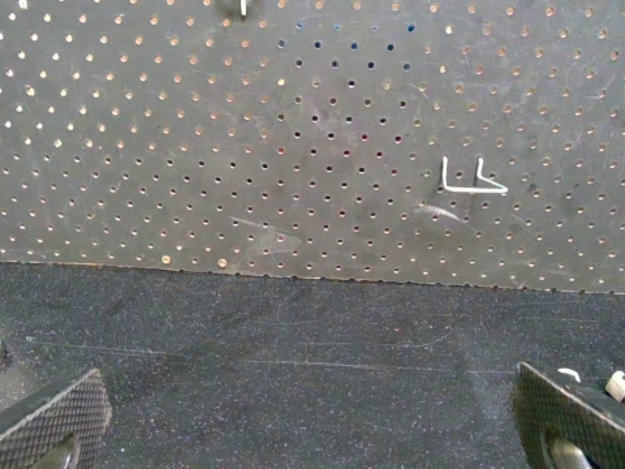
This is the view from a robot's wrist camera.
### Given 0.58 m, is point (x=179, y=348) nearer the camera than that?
yes

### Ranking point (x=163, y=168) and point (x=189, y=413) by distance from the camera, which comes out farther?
point (x=163, y=168)

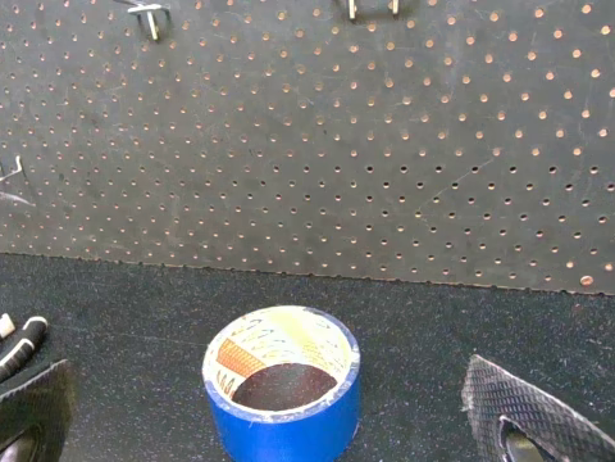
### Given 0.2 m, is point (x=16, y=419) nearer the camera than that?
yes

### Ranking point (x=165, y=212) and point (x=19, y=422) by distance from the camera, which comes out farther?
point (x=165, y=212)

